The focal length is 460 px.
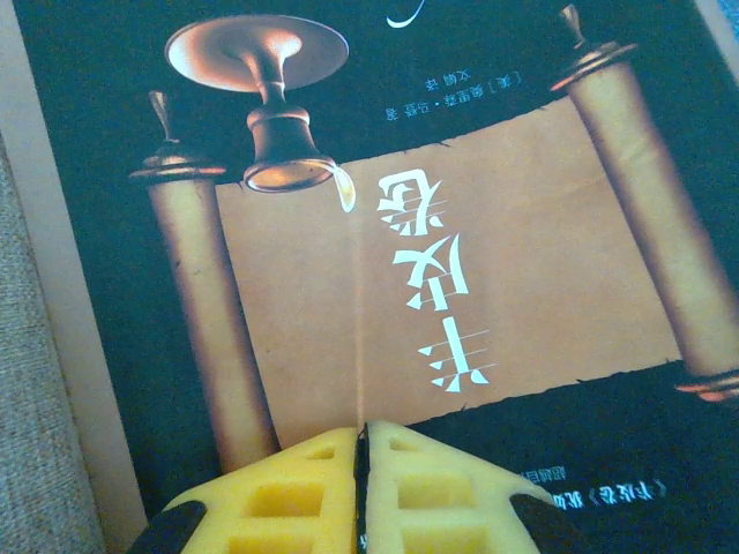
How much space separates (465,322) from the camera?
0.121m

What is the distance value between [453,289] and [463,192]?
2.7 cm

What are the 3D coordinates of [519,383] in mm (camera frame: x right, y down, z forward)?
(41, 28, 120)

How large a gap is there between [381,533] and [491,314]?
0.254ft

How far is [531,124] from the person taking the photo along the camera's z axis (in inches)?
5.17

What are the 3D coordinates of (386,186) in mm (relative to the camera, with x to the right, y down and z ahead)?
(6, -25, 122)

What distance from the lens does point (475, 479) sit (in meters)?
0.067

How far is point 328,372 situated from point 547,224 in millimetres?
74

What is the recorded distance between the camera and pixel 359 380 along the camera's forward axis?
114mm

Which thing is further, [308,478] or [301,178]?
[301,178]

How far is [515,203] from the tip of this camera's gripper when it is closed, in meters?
0.078

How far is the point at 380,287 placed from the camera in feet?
0.391

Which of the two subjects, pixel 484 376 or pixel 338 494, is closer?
pixel 338 494

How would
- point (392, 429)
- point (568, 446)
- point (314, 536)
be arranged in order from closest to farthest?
point (314, 536), point (392, 429), point (568, 446)

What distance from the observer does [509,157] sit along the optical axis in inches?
5.10

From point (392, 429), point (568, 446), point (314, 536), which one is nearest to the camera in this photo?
point (314, 536)

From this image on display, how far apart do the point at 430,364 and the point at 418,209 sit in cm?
4.1

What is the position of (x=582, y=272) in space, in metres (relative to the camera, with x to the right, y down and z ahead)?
(0.061, -0.001, 0.126)

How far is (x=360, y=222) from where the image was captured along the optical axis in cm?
12.0

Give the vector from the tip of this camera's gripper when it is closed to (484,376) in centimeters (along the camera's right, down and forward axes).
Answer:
(3.0, -0.9, 2.5)

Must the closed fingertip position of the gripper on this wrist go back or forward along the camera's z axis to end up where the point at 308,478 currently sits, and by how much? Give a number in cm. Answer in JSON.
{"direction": "back", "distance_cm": 2.2}

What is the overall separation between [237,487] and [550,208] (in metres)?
0.108

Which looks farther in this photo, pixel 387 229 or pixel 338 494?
pixel 387 229

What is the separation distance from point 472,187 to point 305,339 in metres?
0.062

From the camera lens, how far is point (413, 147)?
0.125m

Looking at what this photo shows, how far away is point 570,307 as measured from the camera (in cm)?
12.5
